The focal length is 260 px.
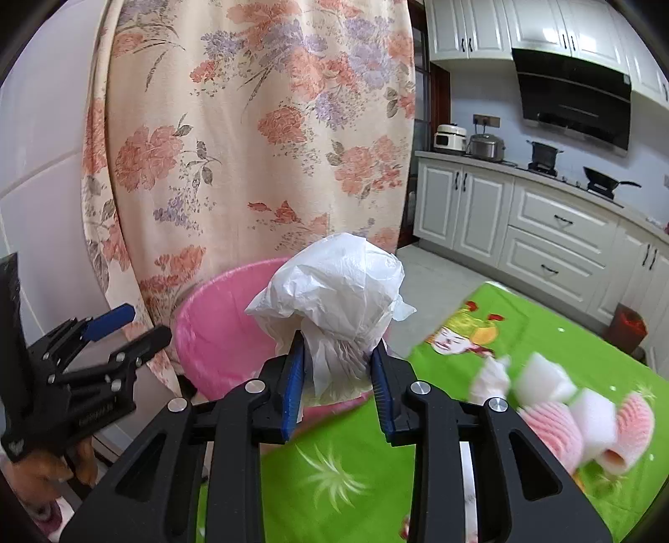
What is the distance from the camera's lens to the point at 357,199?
0.55 meters

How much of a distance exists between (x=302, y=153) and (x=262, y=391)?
39.9cm

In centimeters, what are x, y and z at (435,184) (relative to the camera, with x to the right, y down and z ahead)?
(72.2, -66.8, 170.8)

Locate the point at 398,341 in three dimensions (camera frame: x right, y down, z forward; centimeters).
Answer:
(29.4, 31.3, 117.5)

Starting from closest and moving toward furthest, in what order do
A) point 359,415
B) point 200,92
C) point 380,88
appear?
point 359,415 → point 200,92 → point 380,88

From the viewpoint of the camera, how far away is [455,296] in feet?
4.83

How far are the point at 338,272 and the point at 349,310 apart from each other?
1.5cm

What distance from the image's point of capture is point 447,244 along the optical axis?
1.82 m

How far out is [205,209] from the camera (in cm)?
37.0

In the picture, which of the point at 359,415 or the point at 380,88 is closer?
the point at 359,415

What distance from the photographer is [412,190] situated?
200.8cm

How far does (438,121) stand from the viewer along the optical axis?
1.86 metres

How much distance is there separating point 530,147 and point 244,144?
2.08 metres

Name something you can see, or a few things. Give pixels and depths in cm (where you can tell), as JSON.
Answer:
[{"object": "small dark bin", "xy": [627, 326]}, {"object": "green tablecloth", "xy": [376, 460], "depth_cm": 19.1}, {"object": "crumpled white plastic bag", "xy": [334, 300], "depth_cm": 9.8}]

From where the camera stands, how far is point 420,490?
40 mm

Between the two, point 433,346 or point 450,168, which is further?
point 450,168

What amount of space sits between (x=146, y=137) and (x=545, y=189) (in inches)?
68.06

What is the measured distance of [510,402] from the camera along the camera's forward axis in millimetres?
219
